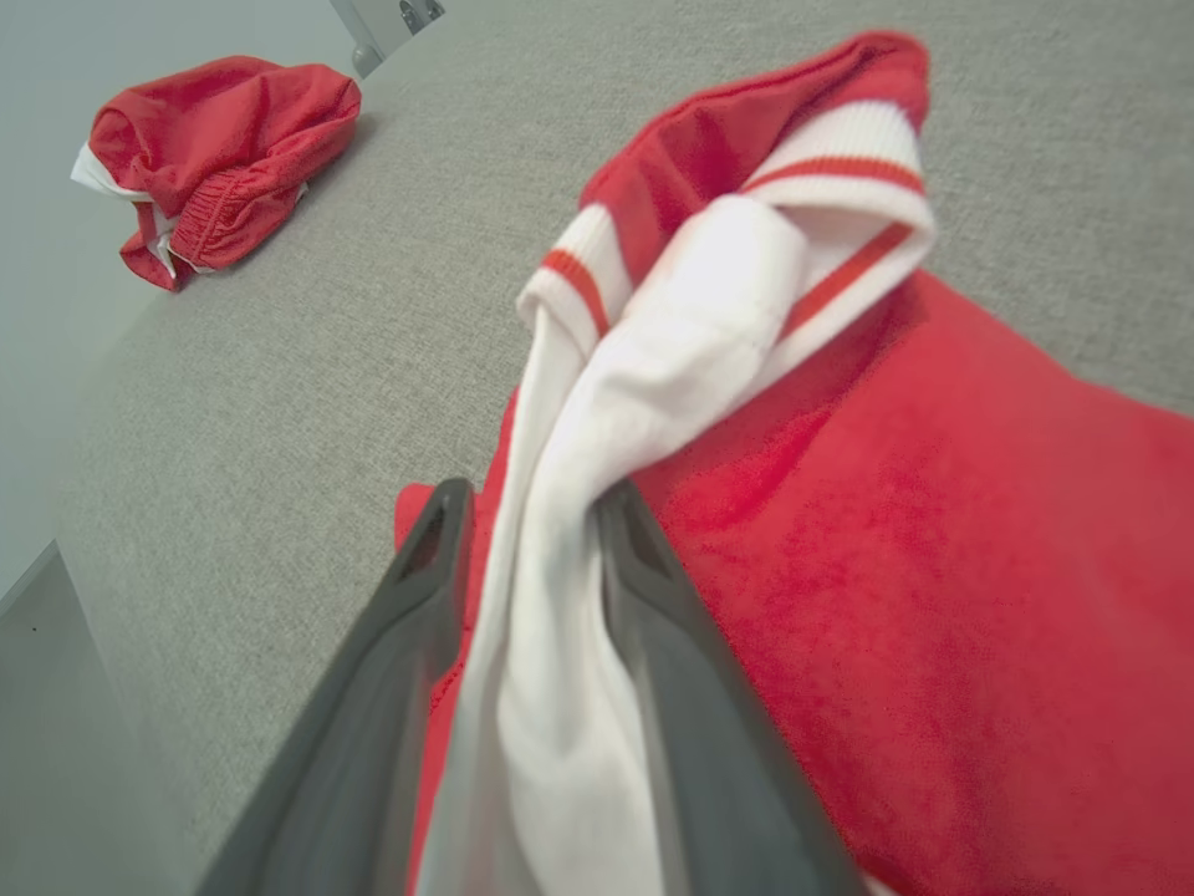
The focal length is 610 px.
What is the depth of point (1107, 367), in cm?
10.3
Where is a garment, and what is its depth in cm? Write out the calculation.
Position in the image: (212, 138)
Opposite edges: (135, 204), (339, 74)
Size in pixels = √((339 - 135)² + (204 - 74)²) = 242 px
Real size ≈ 12.8 cm
Depth = focal length · real size / size in pixels = 610 · 12.8 / 242 = 32.3 cm
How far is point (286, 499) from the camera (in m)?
0.208
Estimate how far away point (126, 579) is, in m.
0.239
